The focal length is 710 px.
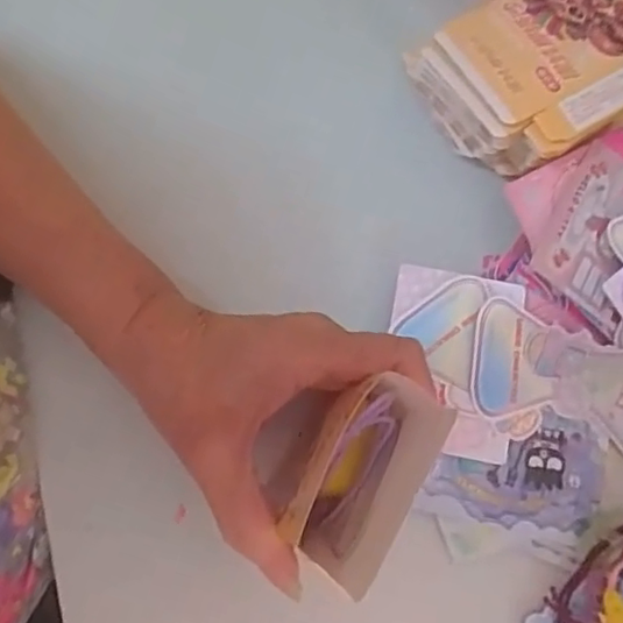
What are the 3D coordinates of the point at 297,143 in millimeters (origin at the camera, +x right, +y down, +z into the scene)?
(-10, -117, 485)

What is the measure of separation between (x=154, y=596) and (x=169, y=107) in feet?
1.215

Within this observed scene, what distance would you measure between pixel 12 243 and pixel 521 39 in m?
0.259

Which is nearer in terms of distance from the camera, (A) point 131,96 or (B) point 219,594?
(B) point 219,594

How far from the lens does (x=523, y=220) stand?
1.163 feet

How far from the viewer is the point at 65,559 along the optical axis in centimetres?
31.7

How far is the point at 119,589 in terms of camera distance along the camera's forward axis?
316 millimetres

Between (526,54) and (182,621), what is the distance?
1.015ft

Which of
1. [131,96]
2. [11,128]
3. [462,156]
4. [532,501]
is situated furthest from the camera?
[131,96]

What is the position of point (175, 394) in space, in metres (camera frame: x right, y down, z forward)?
(-0.054, 0.032, 0.280)

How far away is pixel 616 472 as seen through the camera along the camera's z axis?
13.27 inches

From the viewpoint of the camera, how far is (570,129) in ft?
1.109

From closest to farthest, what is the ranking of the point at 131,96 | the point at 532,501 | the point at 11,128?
1. the point at 11,128
2. the point at 532,501
3. the point at 131,96

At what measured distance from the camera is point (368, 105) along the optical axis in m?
0.426

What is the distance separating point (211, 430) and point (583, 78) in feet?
0.818

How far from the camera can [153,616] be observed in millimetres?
313

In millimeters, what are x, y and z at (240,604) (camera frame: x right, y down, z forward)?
(-32, 128, 315)

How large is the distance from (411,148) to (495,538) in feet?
0.708

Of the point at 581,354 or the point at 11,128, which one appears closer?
the point at 11,128

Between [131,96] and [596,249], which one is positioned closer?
[596,249]

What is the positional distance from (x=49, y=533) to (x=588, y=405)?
0.255 m

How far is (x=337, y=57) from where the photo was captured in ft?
1.435

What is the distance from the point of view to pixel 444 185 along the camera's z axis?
406 mm
